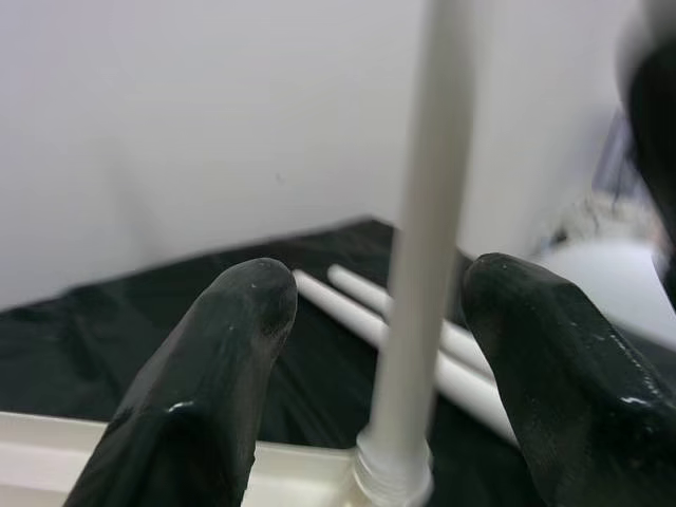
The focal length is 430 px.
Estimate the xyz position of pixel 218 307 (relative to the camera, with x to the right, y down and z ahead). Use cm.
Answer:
(-2.1, 0.9, 7.3)

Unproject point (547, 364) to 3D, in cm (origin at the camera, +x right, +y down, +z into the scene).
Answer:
(3.2, 1.7, 6.5)

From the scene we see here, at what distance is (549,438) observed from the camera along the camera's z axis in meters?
0.066

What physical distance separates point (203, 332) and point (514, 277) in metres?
0.058

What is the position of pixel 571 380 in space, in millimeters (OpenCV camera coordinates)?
(33, 18, 61)

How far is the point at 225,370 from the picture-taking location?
0.060 m

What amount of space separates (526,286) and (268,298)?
47 mm

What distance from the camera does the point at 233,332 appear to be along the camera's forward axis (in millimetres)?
66

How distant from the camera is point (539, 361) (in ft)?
0.221

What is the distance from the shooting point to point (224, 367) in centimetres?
6.0

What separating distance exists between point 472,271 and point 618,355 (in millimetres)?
39

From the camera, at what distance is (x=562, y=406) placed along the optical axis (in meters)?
0.063

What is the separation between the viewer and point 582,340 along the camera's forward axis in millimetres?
63

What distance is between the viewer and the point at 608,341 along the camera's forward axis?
6.2 centimetres

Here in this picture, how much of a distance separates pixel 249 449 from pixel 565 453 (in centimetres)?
4.8

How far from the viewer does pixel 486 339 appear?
0.284 feet
